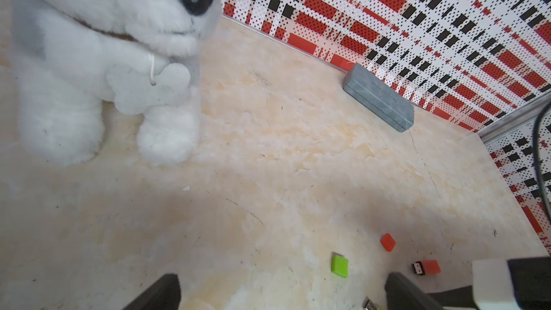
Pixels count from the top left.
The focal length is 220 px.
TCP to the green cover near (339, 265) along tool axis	108 mm
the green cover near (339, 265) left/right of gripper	right
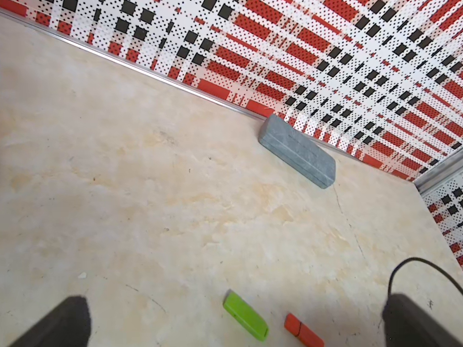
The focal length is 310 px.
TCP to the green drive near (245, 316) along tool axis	161 mm
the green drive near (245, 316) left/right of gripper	right
